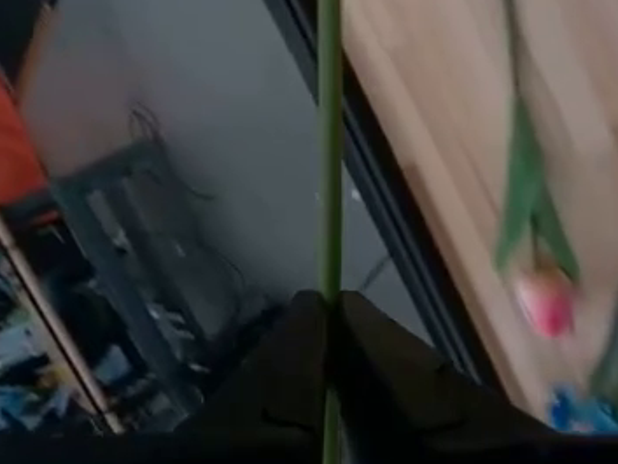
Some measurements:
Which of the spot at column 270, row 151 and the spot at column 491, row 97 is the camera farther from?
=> spot at column 270, row 151
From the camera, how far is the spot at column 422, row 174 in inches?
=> 16.4
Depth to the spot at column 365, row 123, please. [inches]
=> 16.5
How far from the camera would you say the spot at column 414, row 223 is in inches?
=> 17.0
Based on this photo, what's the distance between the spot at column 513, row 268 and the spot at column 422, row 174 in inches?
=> 3.6
